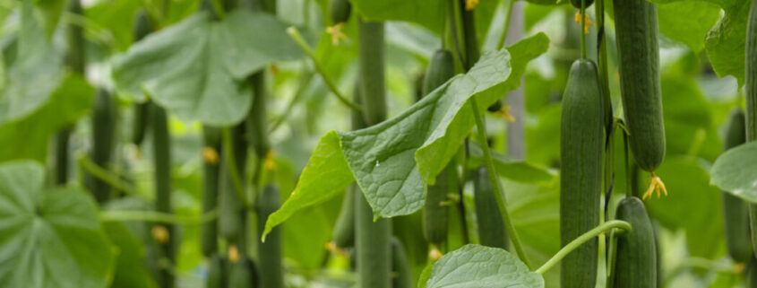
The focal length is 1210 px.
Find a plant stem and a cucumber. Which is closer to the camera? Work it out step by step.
Plant stem: pixel (495, 182), depth ≈ 86.5 cm
Cucumber: pixel (449, 172), depth ≈ 99.2 cm
Depths: 86.5 < 99.2
Closer to the camera: plant stem
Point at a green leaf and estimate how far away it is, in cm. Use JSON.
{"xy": [406, 141], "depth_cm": 84.9}
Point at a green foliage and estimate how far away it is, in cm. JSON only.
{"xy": [204, 65], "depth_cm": 130.7}
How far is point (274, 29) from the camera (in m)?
1.296
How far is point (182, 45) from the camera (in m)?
1.308
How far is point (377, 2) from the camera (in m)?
1.024
